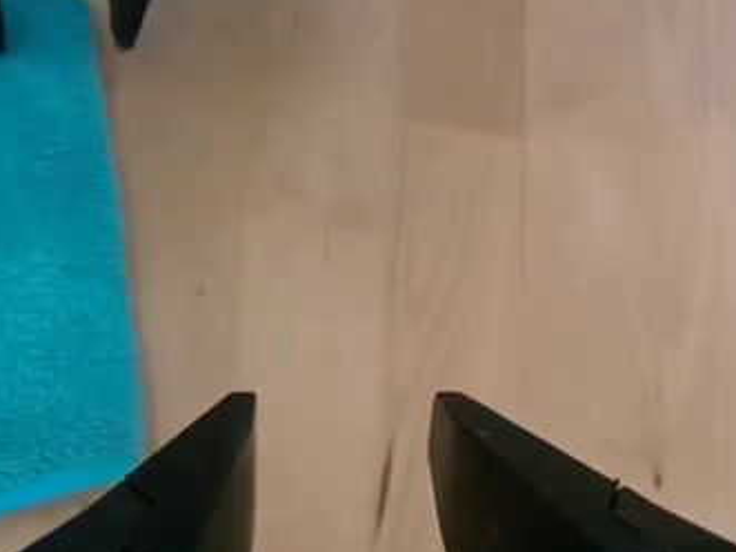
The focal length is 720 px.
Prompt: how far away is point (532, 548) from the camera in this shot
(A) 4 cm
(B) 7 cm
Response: B

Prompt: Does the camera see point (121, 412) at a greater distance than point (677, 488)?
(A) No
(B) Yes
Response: A

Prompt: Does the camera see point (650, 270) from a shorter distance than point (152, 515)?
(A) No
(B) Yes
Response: A

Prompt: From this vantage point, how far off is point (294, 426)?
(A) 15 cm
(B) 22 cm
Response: B

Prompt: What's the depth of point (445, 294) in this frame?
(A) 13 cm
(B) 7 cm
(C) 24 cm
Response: C

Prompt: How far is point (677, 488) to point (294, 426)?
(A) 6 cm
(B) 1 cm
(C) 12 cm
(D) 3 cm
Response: C

